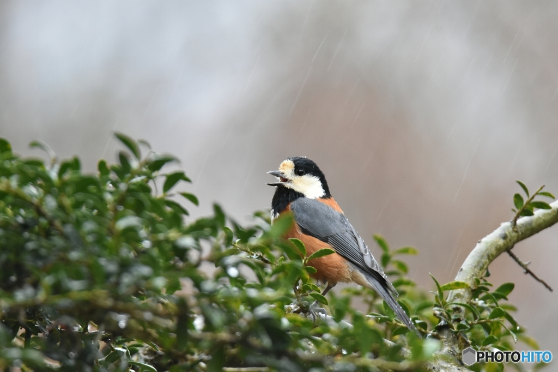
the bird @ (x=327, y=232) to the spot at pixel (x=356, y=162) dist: 175 mm
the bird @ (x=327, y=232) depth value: 425 mm
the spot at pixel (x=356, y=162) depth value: 591 mm
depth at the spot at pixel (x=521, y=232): 357 mm
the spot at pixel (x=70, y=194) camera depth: 225 mm
